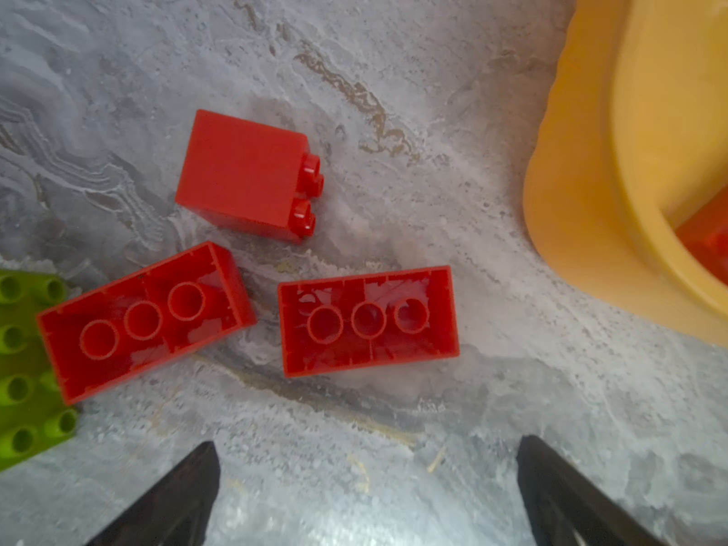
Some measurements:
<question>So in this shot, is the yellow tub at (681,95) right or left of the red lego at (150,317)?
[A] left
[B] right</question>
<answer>B</answer>
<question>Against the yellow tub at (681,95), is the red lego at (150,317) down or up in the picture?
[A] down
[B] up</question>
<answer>A</answer>
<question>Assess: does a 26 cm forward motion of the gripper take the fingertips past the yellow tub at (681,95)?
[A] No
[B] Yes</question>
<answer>B</answer>
